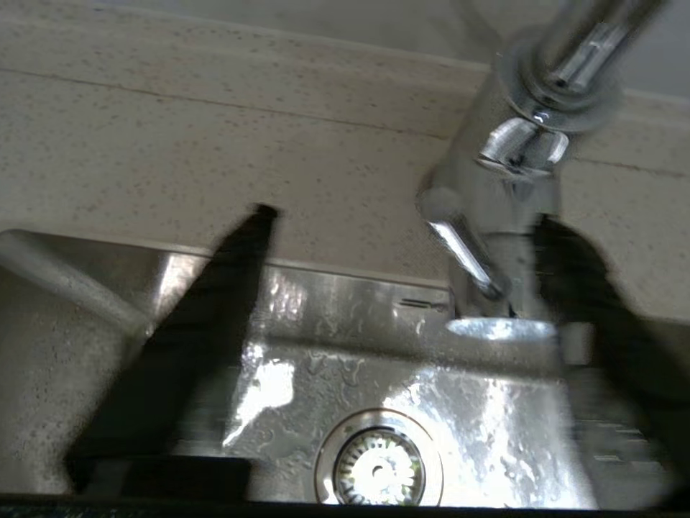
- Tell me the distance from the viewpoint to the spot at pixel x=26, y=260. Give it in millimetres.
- 262 millimetres
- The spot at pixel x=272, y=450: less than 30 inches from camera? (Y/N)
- Y
